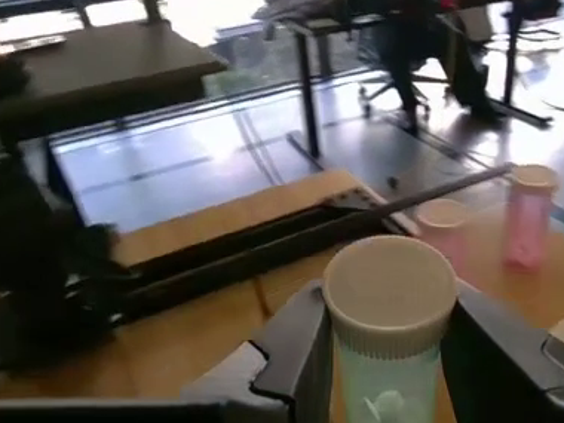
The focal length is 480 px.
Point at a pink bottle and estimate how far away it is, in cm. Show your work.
Pixel: (533, 186)
Endpoints: (506, 213), (548, 219)
Size in the image = sqrt((548 - 506)^2 + (219 - 213)^2) = 42 px
Actual size ≈ 2.4 cm
Distance = focal length * actual size / size in the image = 480 * 2.4 / 42 = 27.4 cm
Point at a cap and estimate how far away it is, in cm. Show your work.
Pixel: (388, 288)
Endpoints: (325, 297), (456, 297)
Size in the image = 456 - 325 = 131 px
Actual size ≈ 2.5 cm
Distance = focal length * actual size / size in the image = 480 * 2.5 / 131 = 9.2 cm
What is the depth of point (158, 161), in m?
2.91
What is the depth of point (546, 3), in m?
2.77
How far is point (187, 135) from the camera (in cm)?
320.1
